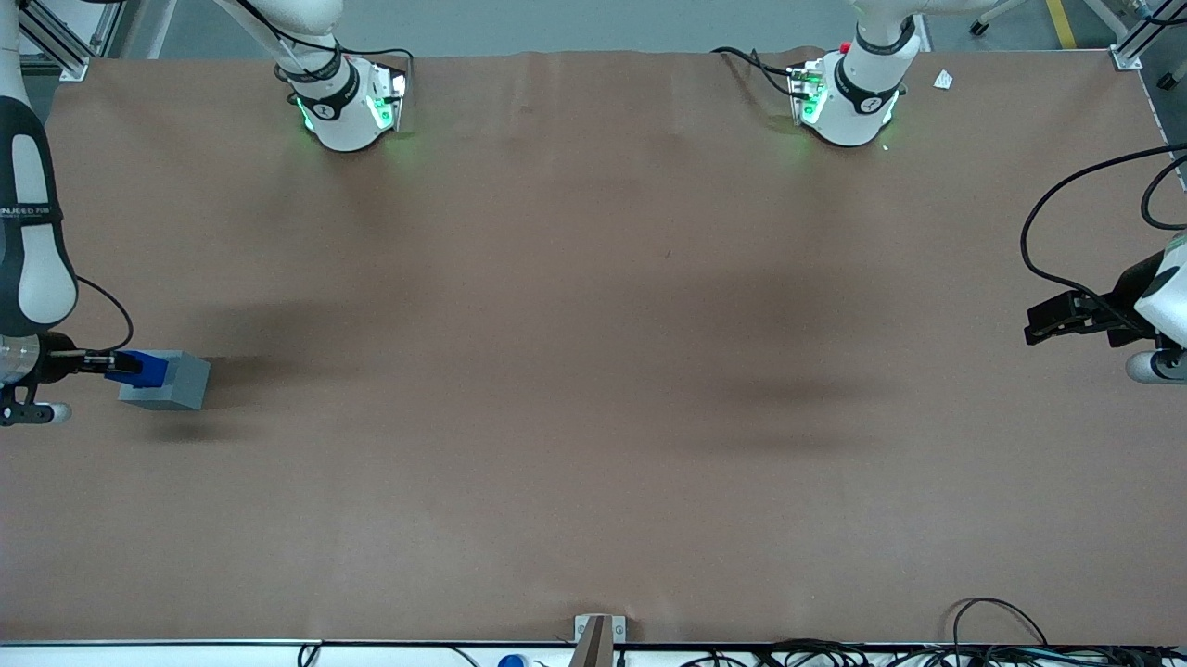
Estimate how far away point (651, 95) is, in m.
1.320
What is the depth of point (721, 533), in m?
1.012
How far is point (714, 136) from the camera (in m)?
1.295
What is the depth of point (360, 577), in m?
0.999
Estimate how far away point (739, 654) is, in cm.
96.7
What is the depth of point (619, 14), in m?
2.491
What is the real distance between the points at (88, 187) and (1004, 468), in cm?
185.0
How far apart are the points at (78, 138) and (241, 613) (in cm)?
108.0
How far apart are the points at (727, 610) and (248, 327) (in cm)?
99.8
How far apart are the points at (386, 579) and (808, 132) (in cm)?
118.0
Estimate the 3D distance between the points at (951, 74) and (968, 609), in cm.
108.4
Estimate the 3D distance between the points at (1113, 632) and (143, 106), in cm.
207.7
